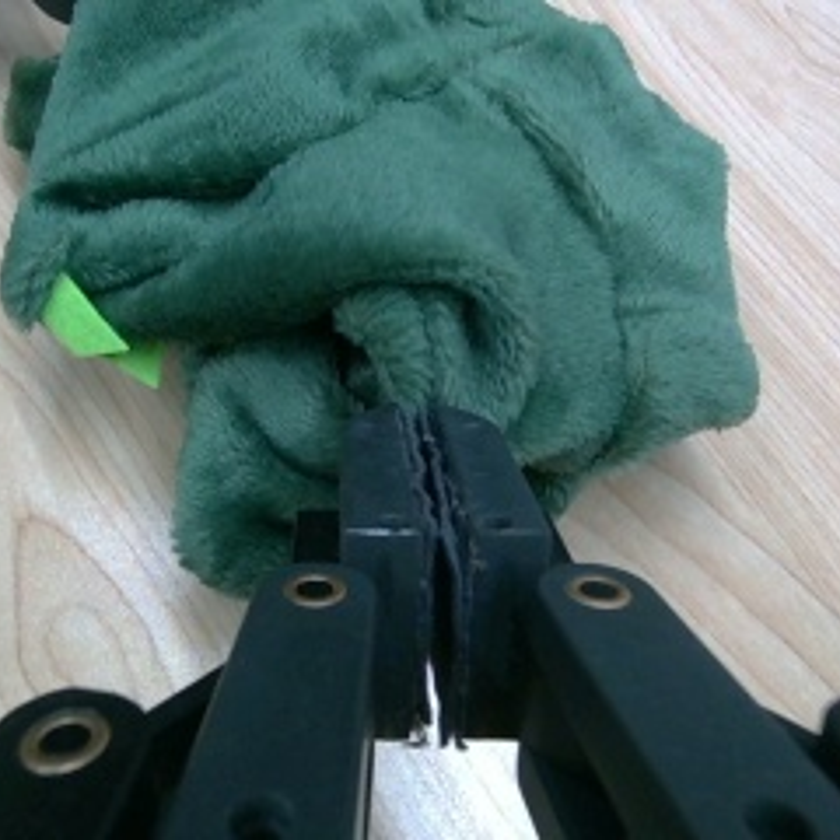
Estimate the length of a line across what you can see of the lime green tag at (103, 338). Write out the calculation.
True size ≈ 2.3 cm
Endpoints: (47, 297), (160, 381)
Size in the image = √((160 - 47)² + (381 - 297)²) = 141 px
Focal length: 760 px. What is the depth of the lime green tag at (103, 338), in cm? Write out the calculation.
Distance from the camera = focal length × true size / size in the image = 760 × 2.3 / 141 = 12.4 cm
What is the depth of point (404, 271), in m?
0.112
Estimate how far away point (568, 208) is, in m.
0.130
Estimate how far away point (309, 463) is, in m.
0.119
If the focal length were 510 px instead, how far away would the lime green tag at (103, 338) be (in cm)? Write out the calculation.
Distance from the camera = focal length × true size / size in the image = 510 × 2.3 / 141 = 8.3 cm
